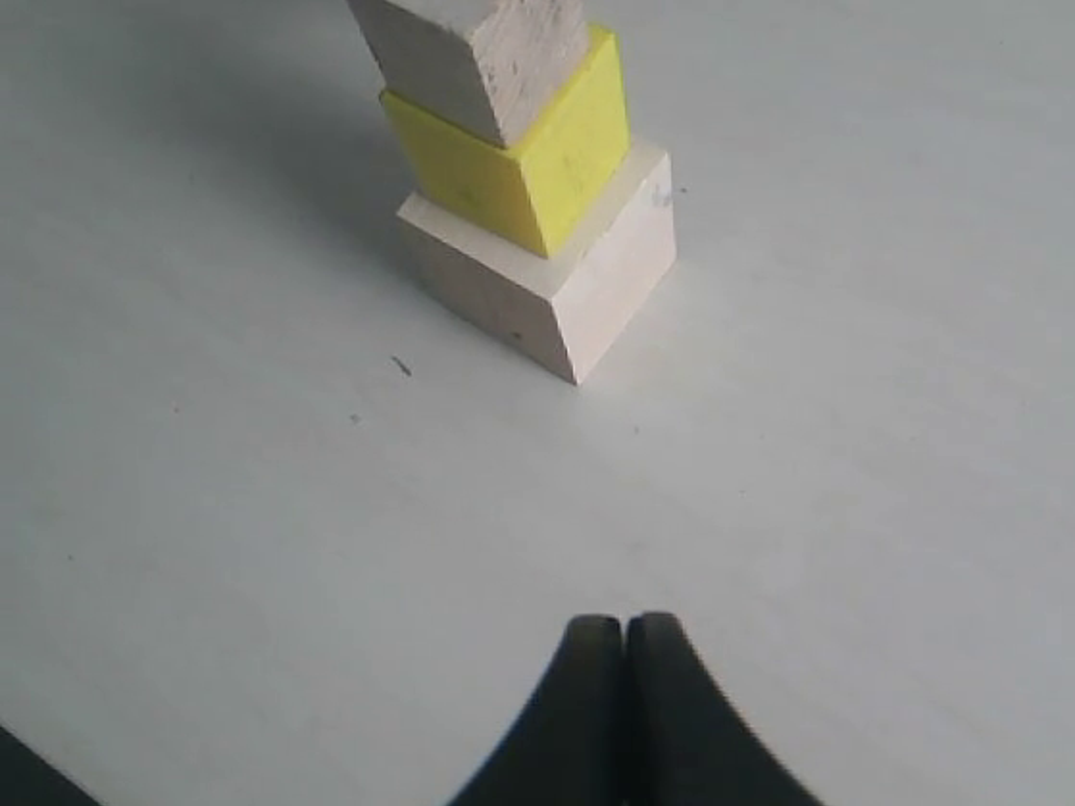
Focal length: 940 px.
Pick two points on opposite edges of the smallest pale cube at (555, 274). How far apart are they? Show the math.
Real span ≈ 10.8 cm
Edges: (443, 302), (673, 246)
Span in pixels = √((673 − 443)² + (302 − 246)²) = 237 px
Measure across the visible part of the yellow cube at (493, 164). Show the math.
Real span ≈ 8.3 cm
Edges: (420, 187), (628, 124)
Span in pixels = √((628 − 420)² + (187 − 124)²) = 217 px
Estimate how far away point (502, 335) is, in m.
0.43
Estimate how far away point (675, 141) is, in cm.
47.5
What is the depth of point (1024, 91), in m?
0.47
